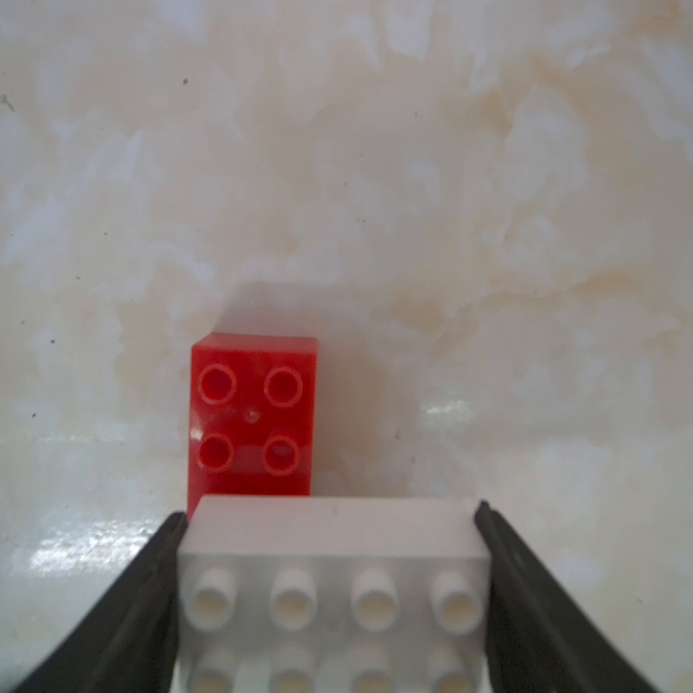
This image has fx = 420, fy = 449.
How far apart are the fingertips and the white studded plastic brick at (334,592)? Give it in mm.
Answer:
19 mm
